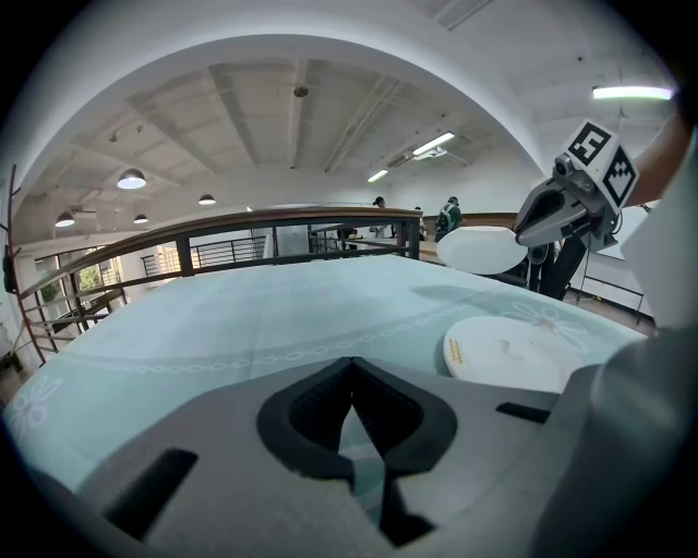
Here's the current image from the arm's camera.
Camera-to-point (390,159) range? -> 4.4 m
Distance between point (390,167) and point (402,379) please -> 5.4 m
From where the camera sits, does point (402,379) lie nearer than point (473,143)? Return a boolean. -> True
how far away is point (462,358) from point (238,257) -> 7.0 m
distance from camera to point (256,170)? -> 4.7 m
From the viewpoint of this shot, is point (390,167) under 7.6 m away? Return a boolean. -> True
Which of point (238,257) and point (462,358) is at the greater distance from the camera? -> Point (238,257)
